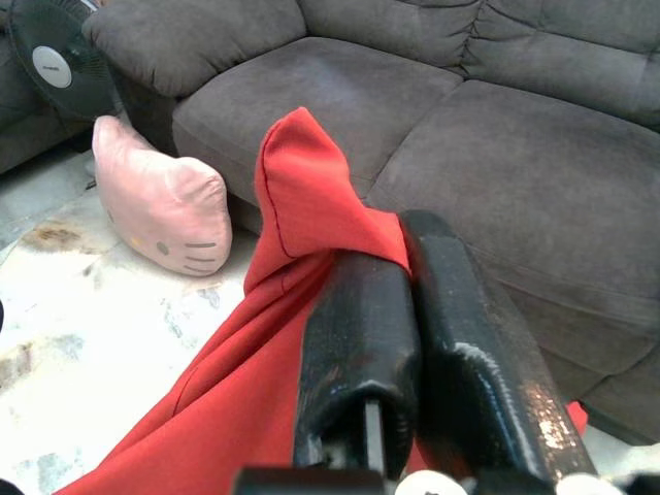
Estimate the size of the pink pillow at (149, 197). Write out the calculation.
Physical size ~ 37.5 cm
Endpoints: (96, 170), (231, 239)
Size in the image = sqrt((231 - 96)**2 + (239 - 170)**2) = 152 px
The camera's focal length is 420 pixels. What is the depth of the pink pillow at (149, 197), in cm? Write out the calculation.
Depth = focal length * physical size / size in the image = 420 * 37.5 / 152 = 103.6 cm
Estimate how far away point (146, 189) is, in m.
0.962
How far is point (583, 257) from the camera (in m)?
0.641
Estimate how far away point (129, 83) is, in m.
0.959
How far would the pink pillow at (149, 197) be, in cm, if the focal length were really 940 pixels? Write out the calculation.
Depth = focal length * physical size / size in the image = 940 * 37.5 / 152 = 231.9 cm
